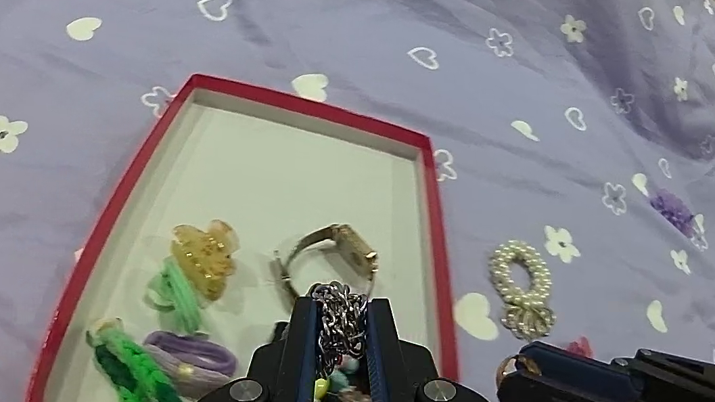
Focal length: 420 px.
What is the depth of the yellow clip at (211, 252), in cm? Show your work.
Physical size ≈ 3.7 cm
Endpoints: (183, 272), (237, 235)
Size in pixels = √((237 - 183)² + (272 - 235)²) = 65 px
Depth = focal length · physical size / size in pixels = 420 · 3.7 / 65 = 23.9 cm
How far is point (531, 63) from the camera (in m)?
0.520
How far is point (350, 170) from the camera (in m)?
0.337
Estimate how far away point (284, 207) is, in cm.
29.2
